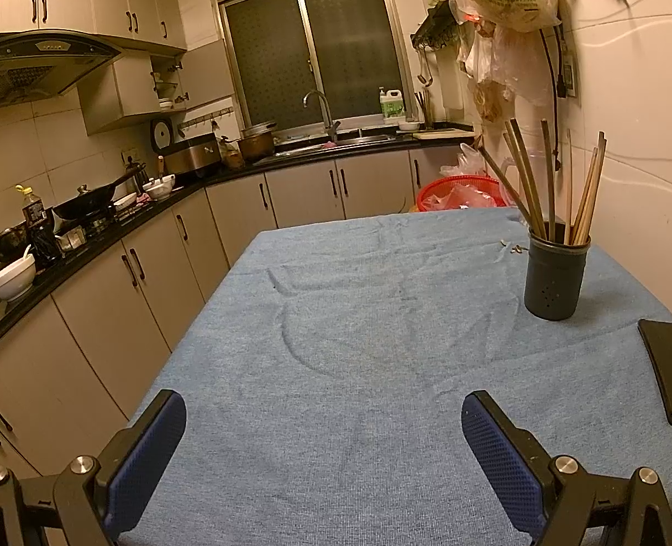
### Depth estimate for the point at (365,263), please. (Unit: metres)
0.56 metres.

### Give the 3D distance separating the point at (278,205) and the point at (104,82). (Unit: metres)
1.21 metres.

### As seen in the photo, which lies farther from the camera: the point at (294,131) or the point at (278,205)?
The point at (294,131).

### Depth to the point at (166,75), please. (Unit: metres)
1.83 metres.

